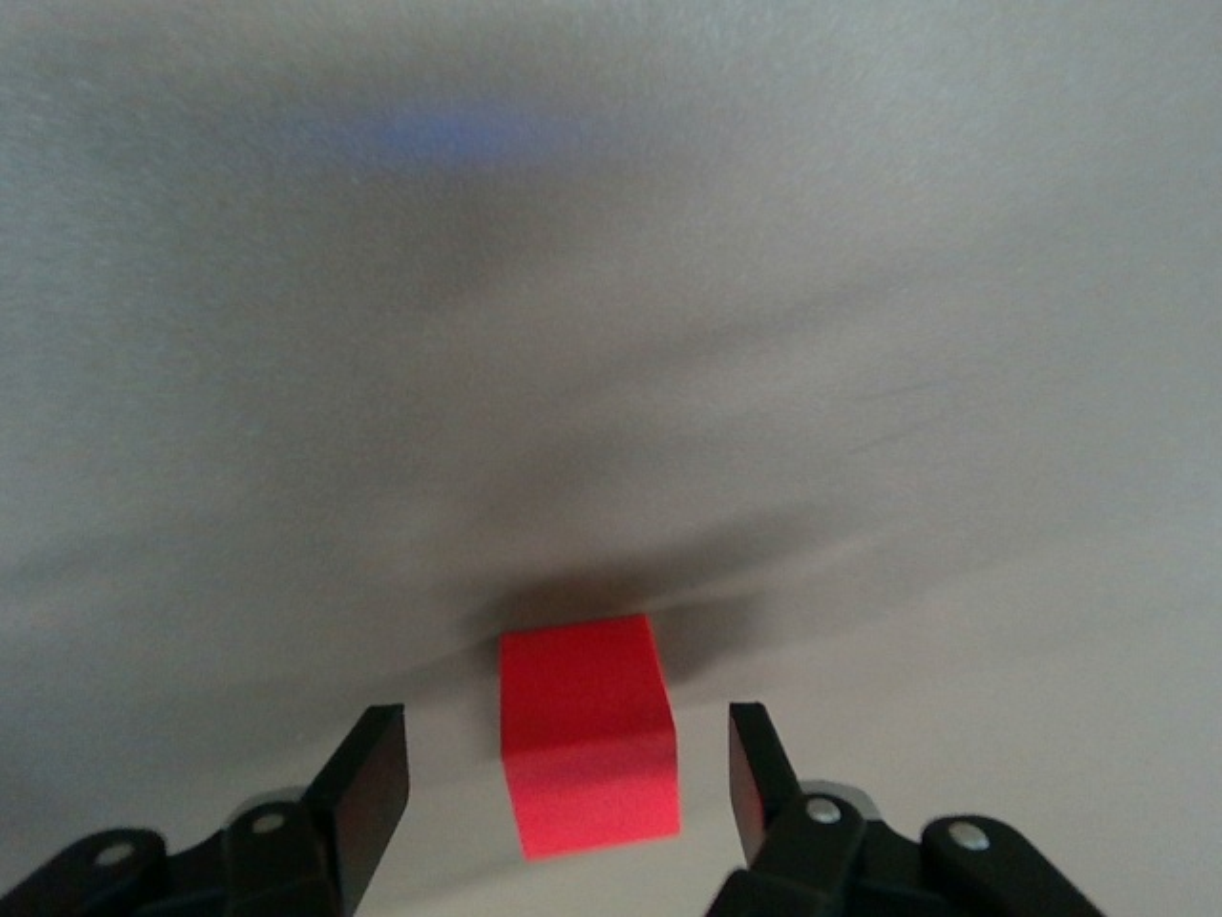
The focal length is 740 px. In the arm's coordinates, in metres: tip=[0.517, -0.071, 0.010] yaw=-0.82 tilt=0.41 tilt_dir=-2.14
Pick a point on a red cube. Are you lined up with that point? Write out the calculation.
Red cube: pixel (589, 738)
Where the gripper would land: (567, 730)
Gap right in the picture ≈ 0.004 m
Gap up in the picture ≈ 0.014 m
Picture right, in the arm's axes = (cos(yaw), sin(yaw)) = (cos(-0.82), sin(-0.82)) = (0.682, -0.731)
Picture up, in the arm's axes = (-sin(yaw), cos(yaw)) = (0.731, 0.682)
Move = gap right · picture right + gap up · picture up = 0.004 · (0.682, -0.731) + 0.014 · (0.731, 0.682) = (0.013, 0.007) m
Goal = tip + move = (0.517, -0.071) + (0.013, 0.007) = (0.530, -0.064) m
Distance to move = √(0.013² + 0.007²) = 0.015 m
Lined up (within 0.02 m)? 0.015 < 0.02, so yes
